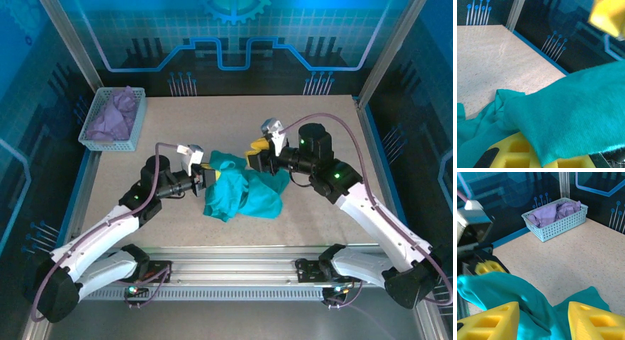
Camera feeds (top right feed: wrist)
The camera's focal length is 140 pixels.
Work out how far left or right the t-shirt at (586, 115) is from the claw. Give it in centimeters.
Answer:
Right: 1.8 centimeters.
